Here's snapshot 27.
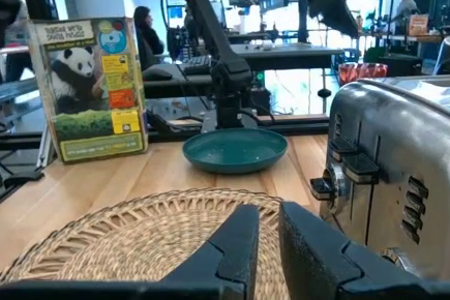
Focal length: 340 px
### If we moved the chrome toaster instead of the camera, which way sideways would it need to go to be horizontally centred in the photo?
left

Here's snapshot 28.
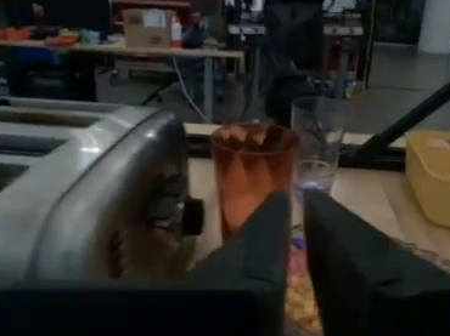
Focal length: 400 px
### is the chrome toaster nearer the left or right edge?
left

